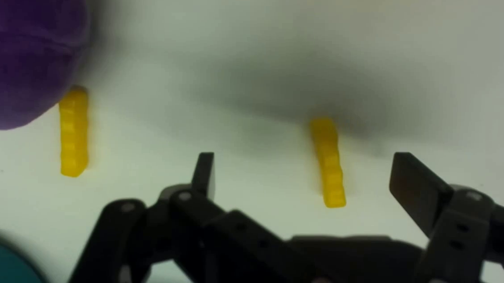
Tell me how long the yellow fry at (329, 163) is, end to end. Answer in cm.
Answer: 5.2 centimetres
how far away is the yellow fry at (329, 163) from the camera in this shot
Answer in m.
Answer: 0.174 metres
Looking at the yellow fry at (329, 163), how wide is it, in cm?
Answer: 1.1 centimetres
